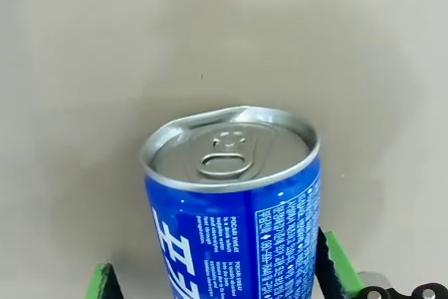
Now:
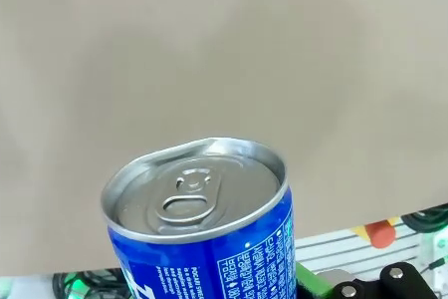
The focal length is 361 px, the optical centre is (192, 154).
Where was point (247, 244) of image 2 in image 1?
moved
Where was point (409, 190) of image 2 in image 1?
out of view
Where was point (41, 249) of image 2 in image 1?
out of view
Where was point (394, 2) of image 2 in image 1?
out of view
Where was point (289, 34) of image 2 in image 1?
[413, 240]
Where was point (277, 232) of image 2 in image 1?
on the gripper
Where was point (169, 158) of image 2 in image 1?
moved
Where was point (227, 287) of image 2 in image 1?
moved
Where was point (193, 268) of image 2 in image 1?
moved
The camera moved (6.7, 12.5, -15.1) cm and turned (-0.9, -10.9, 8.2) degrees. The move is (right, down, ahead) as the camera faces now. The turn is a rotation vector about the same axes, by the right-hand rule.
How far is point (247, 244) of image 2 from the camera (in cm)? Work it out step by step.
Match in image 1: it moved, so can't triangulate
Depth ≈ 8.7 cm
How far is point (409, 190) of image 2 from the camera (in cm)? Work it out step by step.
Match in image 1: out of view, so can't triangulate
Depth ≈ 35.0 cm
